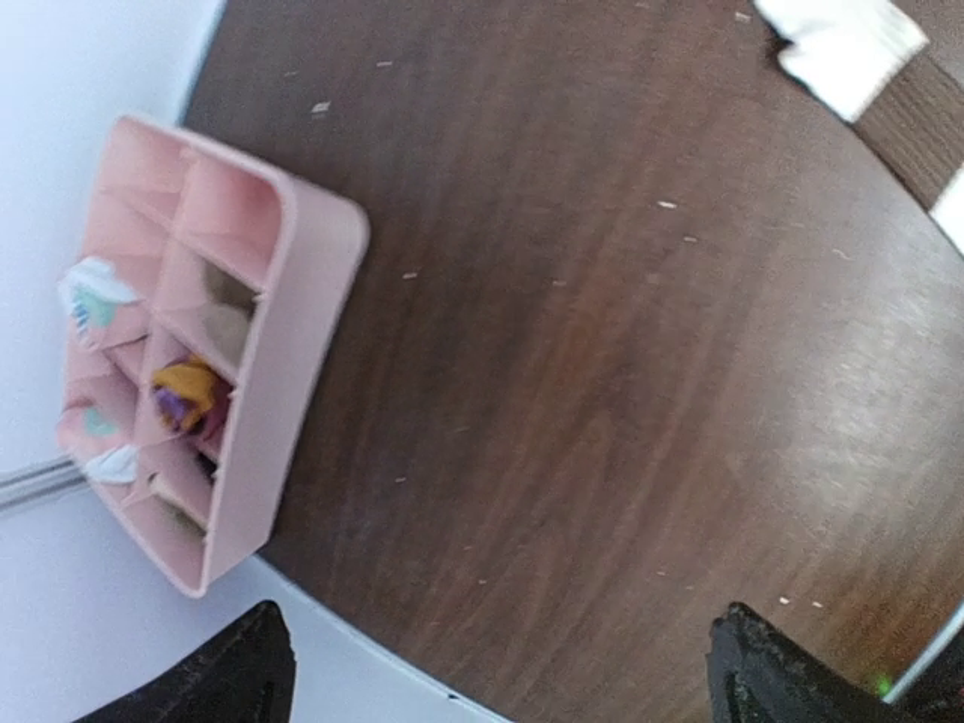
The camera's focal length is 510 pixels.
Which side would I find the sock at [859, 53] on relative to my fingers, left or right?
right
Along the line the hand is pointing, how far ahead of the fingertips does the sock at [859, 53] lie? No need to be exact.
7 inches
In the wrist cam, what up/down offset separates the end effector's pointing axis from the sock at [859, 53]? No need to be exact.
up by 7 inches
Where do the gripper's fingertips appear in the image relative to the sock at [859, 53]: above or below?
below
